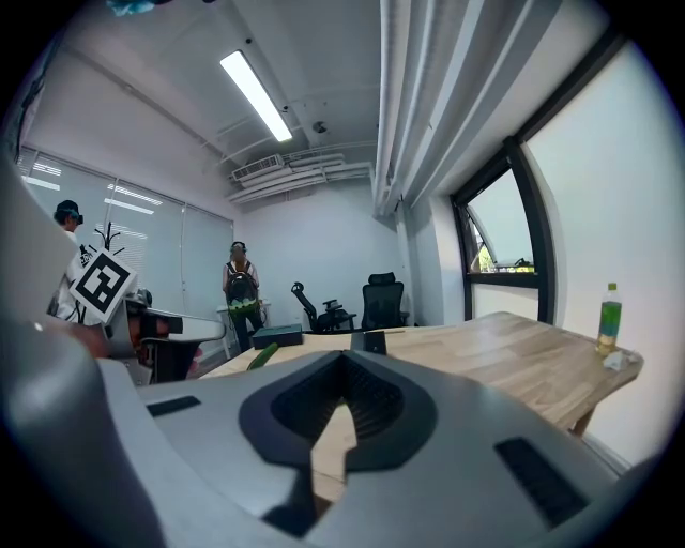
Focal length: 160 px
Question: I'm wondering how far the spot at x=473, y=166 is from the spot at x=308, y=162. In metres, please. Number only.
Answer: 2.3

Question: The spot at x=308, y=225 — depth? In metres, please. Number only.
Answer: 2.7

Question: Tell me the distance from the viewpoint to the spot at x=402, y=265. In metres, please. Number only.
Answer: 2.1

